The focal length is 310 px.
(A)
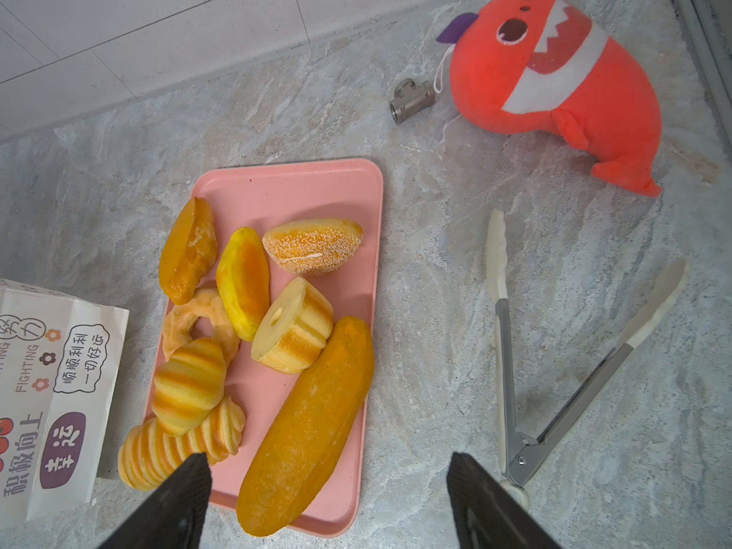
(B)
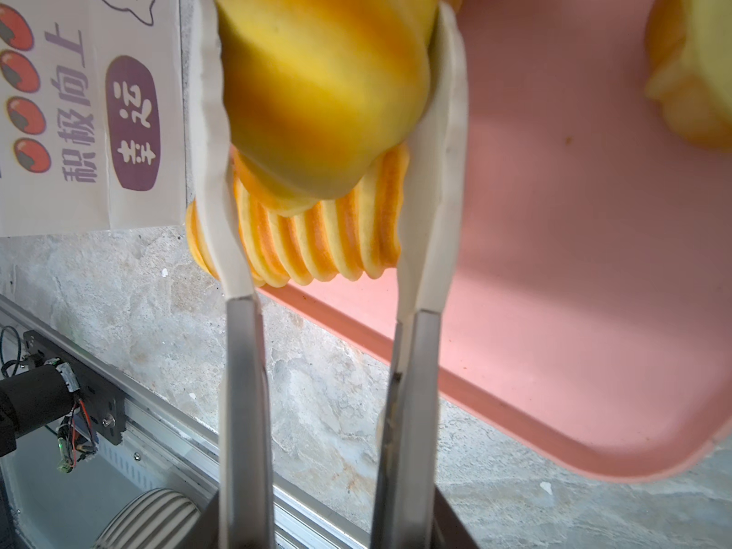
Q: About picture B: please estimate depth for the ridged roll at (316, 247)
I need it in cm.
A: 14.9 cm
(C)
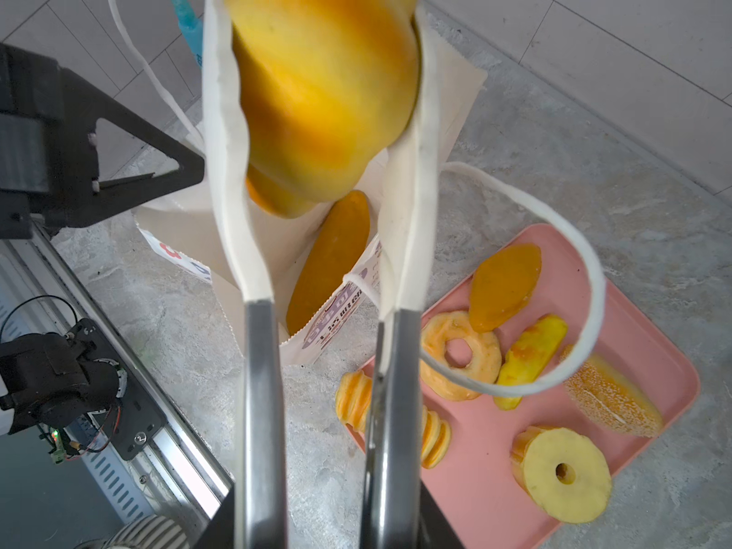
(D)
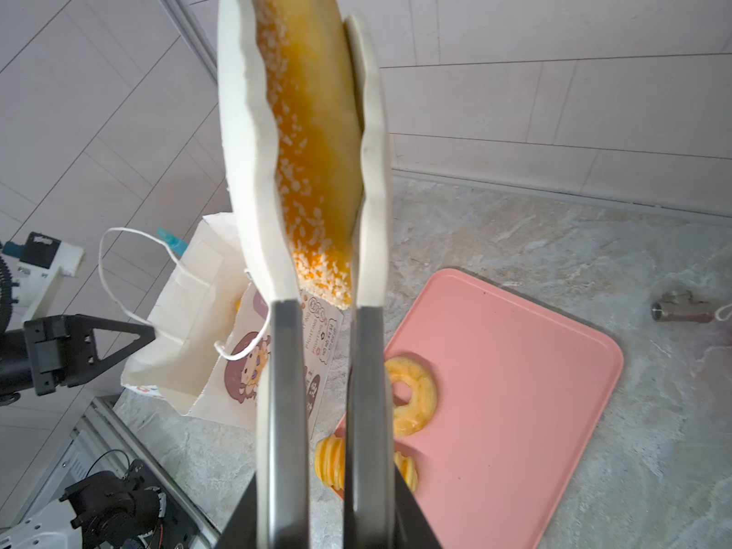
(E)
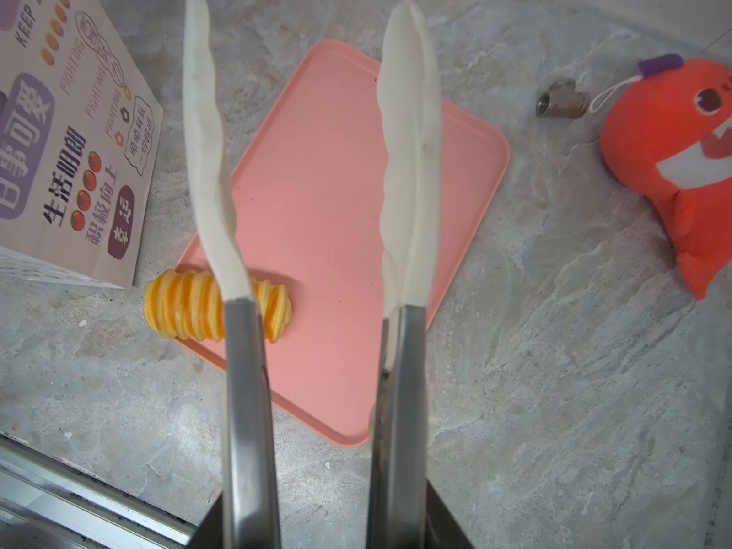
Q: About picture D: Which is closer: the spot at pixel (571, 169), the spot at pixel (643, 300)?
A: the spot at pixel (643, 300)
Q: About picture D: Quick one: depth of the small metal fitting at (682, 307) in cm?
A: 43.9 cm
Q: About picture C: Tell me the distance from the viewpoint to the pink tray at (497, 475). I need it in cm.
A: 38.7 cm
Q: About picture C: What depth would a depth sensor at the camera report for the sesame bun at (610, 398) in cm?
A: 36.0 cm
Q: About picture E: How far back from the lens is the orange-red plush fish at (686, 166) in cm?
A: 34.5 cm
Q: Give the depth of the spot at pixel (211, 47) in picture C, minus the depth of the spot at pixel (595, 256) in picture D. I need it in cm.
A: -44.4 cm
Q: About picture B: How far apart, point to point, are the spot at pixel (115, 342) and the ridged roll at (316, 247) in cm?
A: 30.0 cm
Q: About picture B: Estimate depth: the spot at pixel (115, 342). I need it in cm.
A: 29.8 cm
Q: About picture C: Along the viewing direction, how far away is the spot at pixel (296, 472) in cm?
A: 37.8 cm
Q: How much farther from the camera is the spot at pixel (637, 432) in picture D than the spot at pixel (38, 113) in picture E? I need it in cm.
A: 21.3 cm
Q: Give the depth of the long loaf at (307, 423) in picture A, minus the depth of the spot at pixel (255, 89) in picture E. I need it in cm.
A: -11.3 cm
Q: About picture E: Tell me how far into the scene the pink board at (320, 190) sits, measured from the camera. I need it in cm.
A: 36.0 cm
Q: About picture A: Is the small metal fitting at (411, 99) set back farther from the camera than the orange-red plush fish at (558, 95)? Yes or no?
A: yes
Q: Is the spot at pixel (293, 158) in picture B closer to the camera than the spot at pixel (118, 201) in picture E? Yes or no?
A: yes
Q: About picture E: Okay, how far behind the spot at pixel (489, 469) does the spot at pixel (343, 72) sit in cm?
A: 5.8 cm
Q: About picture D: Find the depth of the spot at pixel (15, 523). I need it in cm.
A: 53.2 cm
